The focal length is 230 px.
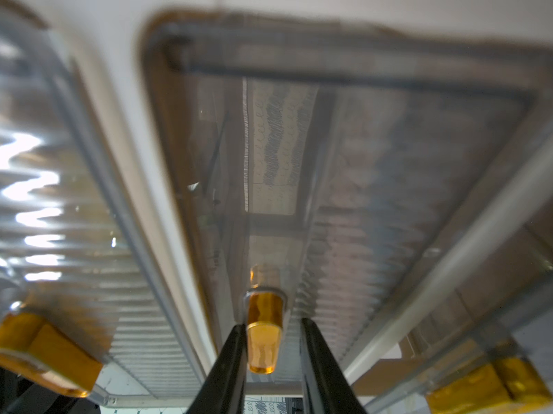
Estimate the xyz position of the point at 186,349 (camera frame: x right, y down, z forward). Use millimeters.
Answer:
(-46, 68, 118)

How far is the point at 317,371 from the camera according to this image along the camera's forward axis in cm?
6.8

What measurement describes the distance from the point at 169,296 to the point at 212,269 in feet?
0.076

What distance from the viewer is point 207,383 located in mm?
64

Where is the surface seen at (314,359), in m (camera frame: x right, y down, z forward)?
(0.012, 0.044, 0.073)

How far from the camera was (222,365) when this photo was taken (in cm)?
7.0

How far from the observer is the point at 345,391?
62 millimetres

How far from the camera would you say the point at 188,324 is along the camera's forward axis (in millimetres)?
105

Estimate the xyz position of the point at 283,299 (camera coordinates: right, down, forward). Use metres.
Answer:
(0.003, 0.036, 0.099)

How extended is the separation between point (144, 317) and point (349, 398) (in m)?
0.089

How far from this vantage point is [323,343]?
79 mm

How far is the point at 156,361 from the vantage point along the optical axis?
0.411ft

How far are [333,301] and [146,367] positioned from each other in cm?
11.2

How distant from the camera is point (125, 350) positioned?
11.7 centimetres

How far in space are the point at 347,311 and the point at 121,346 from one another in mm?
111

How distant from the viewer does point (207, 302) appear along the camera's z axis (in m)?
0.099
